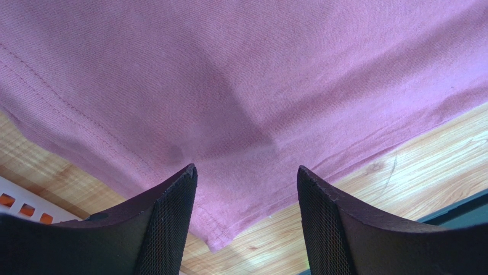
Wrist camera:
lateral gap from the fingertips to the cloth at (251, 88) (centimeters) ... 0.3 right
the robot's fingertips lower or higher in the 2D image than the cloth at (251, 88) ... lower
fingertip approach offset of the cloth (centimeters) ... 3.0
